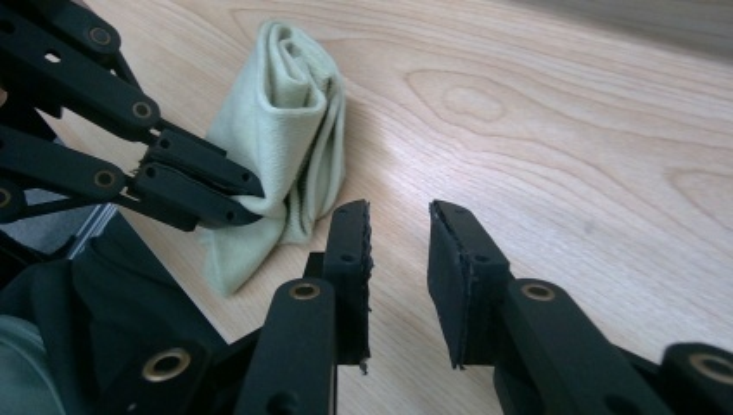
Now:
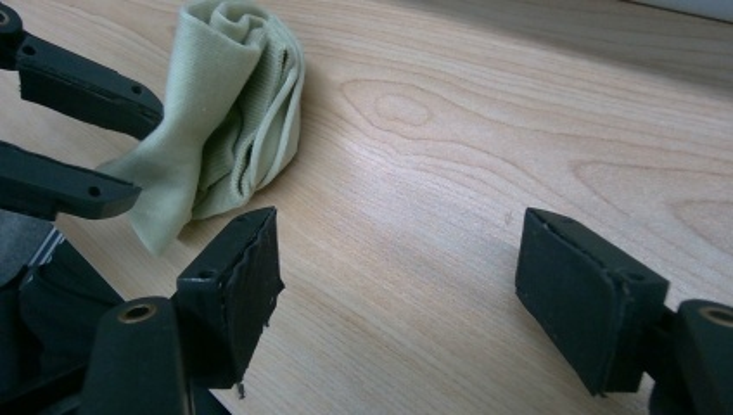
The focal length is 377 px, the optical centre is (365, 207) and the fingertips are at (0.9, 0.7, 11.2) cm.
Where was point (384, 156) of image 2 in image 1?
[451, 151]
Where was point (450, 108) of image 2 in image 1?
[527, 104]
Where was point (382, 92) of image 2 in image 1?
[452, 84]
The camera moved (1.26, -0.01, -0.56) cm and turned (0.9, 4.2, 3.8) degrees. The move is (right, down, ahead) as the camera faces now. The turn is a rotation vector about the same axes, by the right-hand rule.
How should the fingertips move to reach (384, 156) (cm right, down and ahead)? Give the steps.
Same point in image 1: (451, 151)
Lens distortion: small
Without the rotation = (451, 151) rotated by (-0.9, -4.2, -3.8) degrees = (419, 153)
Disparity in x = 419 − 384 = 35 px
Pixels from centre = 419 − 365 = 54 px
Depth = (focal length × move right − pixels from centre × move ahead) / disparity = (377 × 1.26 − 54 × (-0.56)) / 35 = (475.02 − (-30.24)) / 35 = 505.26 / 35 = 14.4 cm
Right of the camera = (x − centre x) × depth / focal length = (384 − 365) × 14.4 / 377 = 0.7 cm
Down from the camera = (y − centre y) × depth / focal length = (156 − 207) × 14.4 / 377 = -1.9 cm
From the fingertips = (right, down, depth) − fingertips = (0.7, -1.9, 14.4) − (0.9, 0.7, 11.2) = (-0.2, -2.6, 3.2) cm
Between the fingers? no
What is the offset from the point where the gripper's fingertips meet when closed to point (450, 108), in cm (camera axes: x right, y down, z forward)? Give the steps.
Same point in image 1: (527, 104)
Lens distortion: small
Without the rotation = (527, 104) rotated by (-0.9, -4.2, -3.8) degrees = (488, 104)
Disparity in x = 488 − 450 = 38 px
Pixels from centre = 488 − 365 = 123 px
Depth = (focal length × move right − pixels from centre × move ahead) / disparity = (377 × 1.26 − 123 × (-0.56)) / 38 = (475.02 − (-68.88)) / 38 = 543.9 / 38 = 14.3 cm
Right of the camera = (x − centre x) × depth / focal length = (450 − 365) × 14.3 / 377 = 3.2 cm
Down from the camera = (y − centre y) × depth / focal length = (108 − 207) × 14.3 / 377 = -3.8 cm
From the fingertips = (right, down, depth) − fingertips = (3.2, -3.8, 14.3) − (0.9, 0.7, 11.2) = (2.3, -4.5, 3.1) cm
Between the fingers? no
